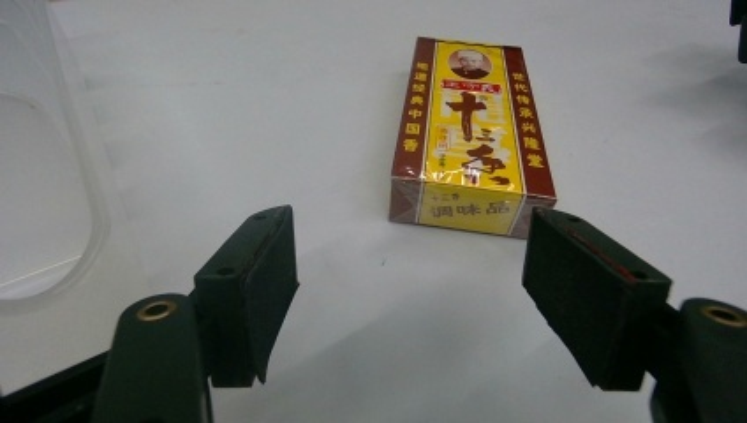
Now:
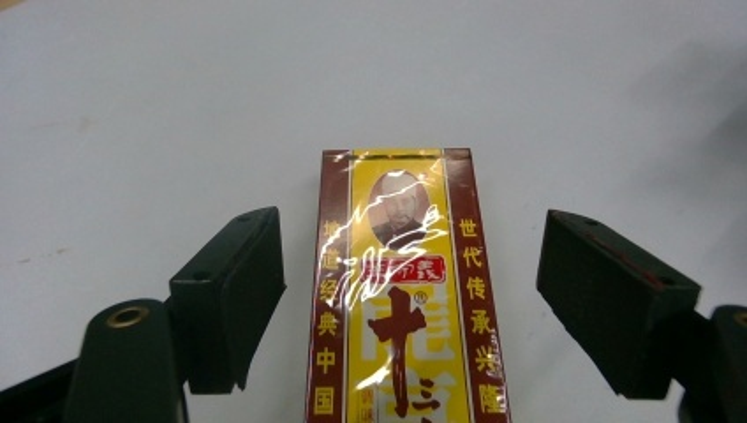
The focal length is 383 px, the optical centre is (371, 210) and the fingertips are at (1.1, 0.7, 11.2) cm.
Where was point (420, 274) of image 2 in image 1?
[483, 89]
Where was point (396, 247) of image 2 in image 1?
[467, 77]
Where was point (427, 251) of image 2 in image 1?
[488, 81]
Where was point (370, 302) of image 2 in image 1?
[448, 95]
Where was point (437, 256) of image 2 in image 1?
[496, 84]
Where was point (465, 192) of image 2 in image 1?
[517, 62]
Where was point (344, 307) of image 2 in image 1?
[429, 95]
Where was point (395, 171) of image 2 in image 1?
[468, 49]
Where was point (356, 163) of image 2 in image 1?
[441, 43]
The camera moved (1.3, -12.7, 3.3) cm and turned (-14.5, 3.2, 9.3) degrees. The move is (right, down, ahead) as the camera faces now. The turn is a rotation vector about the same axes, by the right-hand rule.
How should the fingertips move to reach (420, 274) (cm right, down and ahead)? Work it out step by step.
In image 1: (483, 89)
Lens distortion: small
Without the rotation = (483, 89) rotated by (14.5, -3.2, -9.3) degrees = (441, -44)
Disparity in y = -44 - 274 = -318 px
Pixels from centre = -44 - 210 = -254 px
Depth = (focal length * move down - pixels from centre * move ahead) / disparity = (383 * (-12.7) - (-254) * 3.3) / (-318) = (-4864.1 - (-838.2)) / (-318) = -4025.9 / (-318) = 12.7 cm
Right of the camera = (x - centre x) * depth / focal length = (420 - 371) * 12.7 / 383 = 1.6 cm
Down from the camera = (y - centre y) * depth / focal length = (274 - 210) * 12.7 / 383 = 2.1 cm
Offset = (right, down, depth) - fingertips = (1.6, 2.1, 12.7) - (1.1, 0.7, 11.2) = (0.5, 1.4, 1.5) cm
Between the fingers? maybe
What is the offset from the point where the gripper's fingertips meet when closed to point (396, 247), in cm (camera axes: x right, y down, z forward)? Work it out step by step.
In image 1: (467, 77)
Lens distortion: small
Without the rotation = (467, 77) rotated by (14.5, -3.2, -9.3) degrees = (422, -57)
Disparity in y = -57 - 247 = -304 px
Pixels from centre = -57 - 210 = -267 px
Depth = (focal length * move down - pixels from centre * move ahead) / disparity = (383 * (-12.7) - (-267) * 3.3) / (-304) = (-4864.1 - (-881.1)) / (-304) = -3983 / (-304) = 13.1 cm
Right of the camera = (x - centre x) * depth / focal length = (396 - 371) * 13.1 / 383 = 0.9 cm
Down from the camera = (y - centre y) * depth / focal length = (247 - 210) * 13.1 / 383 = 1.3 cm
Offset = (right, down, depth) - fingertips = (0.9, 1.3, 13.1) - (1.1, 0.7, 11.2) = (-0.2, 0.6, 1.9) cm
Between the fingers? no
